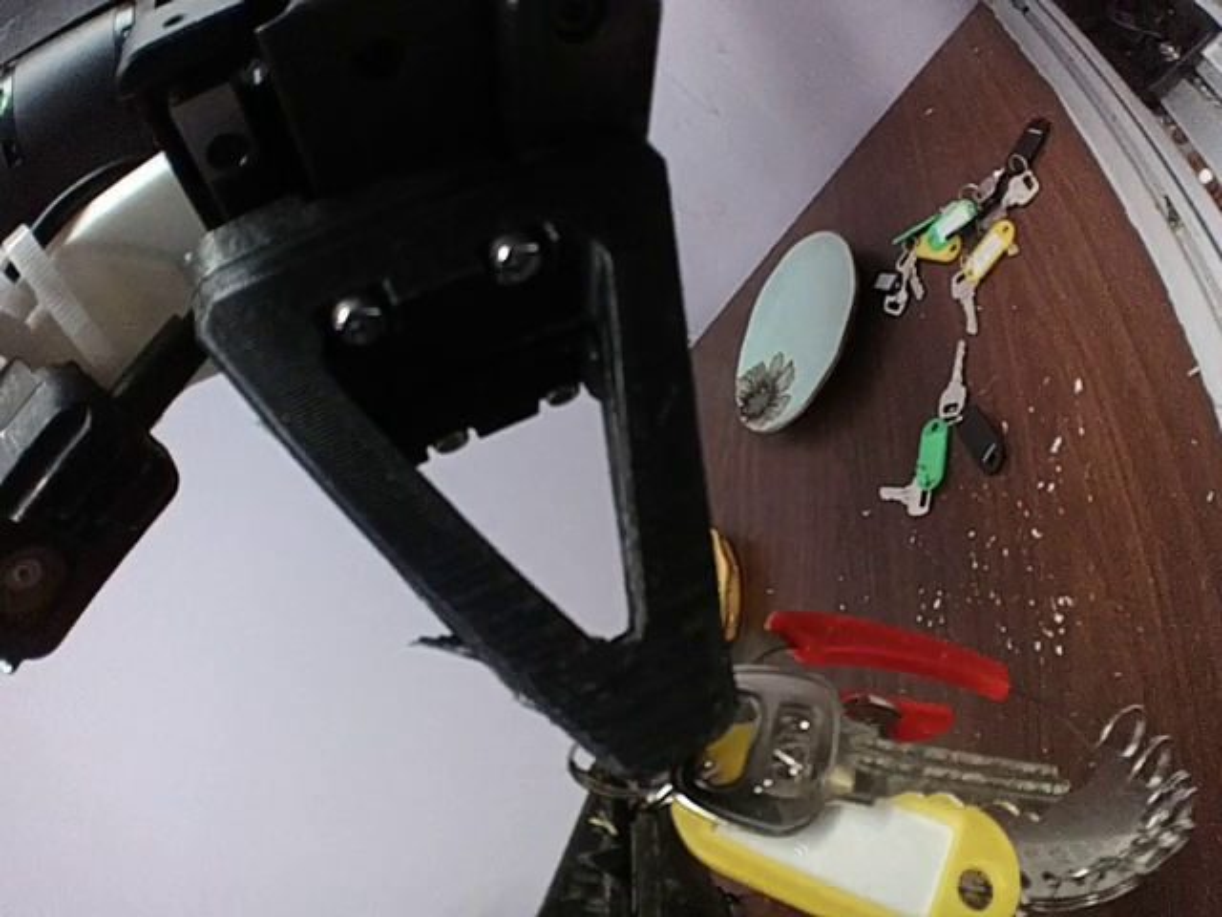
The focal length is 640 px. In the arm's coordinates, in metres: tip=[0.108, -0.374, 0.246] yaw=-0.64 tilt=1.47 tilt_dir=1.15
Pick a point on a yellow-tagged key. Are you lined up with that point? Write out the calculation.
Yellow-tagged key: pixel (999, 239)
Spot straight below the gripper: (1200, 818)
Error right in the picture ≈ 0.094 m, after correcting for the viewing angle (in raw pixels, the point is left of the landing spot)
Error up in the picture ≈ 0.326 m
Picture right, in the arm's axes = (cos(yaw), sin(yaw)) = (cos(-0.64), sin(-0.64)) = (0.802, -0.597)
Picture up, in the arm's axes = (-sin(yaw), cos(yaw)) = (0.597, 0.802)
Move = error right × picture right + error up × picture up = 0.094 × (0.802, -0.597) + 0.326 × (0.597, 0.802) = (0.270, 0.205) m
Goal = tip + move = (0.108, -0.374) + (0.270, 0.205) = (0.378, -0.169) m
Length of the move = √(0.270² + 0.205²) = 0.339 m
Lined up (within 0.02 m)? 0.339 ≥ 0.02, so no
